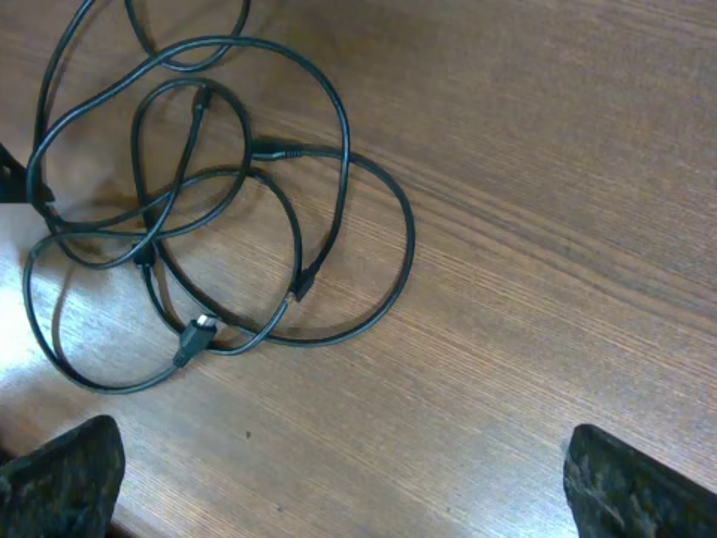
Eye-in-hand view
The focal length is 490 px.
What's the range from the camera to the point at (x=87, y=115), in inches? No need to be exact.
~16 inches
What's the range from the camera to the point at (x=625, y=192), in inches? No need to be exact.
~12 inches
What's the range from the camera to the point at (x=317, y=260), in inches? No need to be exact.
~14 inches
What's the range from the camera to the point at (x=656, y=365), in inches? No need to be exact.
~12 inches
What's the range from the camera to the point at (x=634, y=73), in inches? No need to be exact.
~13 inches
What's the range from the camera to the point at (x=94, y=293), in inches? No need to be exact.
~16 inches
